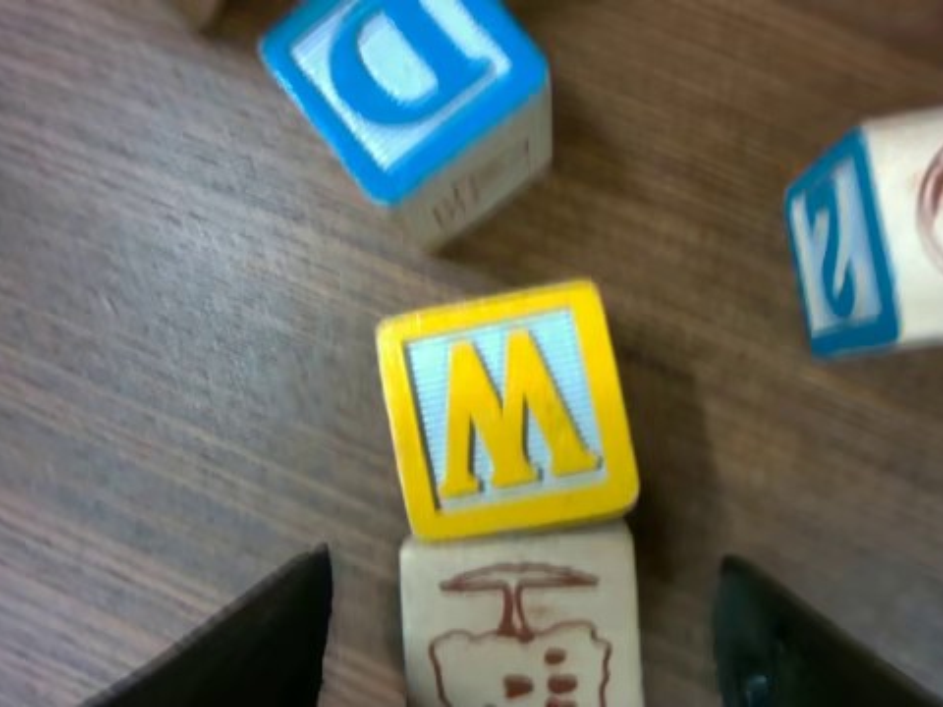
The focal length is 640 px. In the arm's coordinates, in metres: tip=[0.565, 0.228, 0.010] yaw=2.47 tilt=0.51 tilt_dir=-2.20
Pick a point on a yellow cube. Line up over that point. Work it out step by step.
Yellow cube: at (503, 401)
Going straight down, the gripper lands at: (521, 585)
Offset right in the picture ≈ -0.002 m
Offset up in the picture ≈ 0.028 m
Picture right, in the arm's axes = (cos(yaw), sin(yaw)) = (cos(2.47), sin(2.47)) = (-0.783, 0.622)
Picture up, in the arm's axes = (-sin(yaw), cos(yaw)) = (-0.622, -0.783)
Move = offset right × picture right + offset up × picture up = -0.002 × (-0.783, 0.622) + 0.028 × (-0.622, -0.783) = (-0.016, -0.023) m
Target = tip + move = (0.565, 0.228) + (-0.016, -0.023) = (0.549, 0.205) m
Length of the move = √((-0.016)² + (-0.023)²) = 0.028 m
Lined up already (within 0.02 m)? 0.028 ≥ 0.02, so no
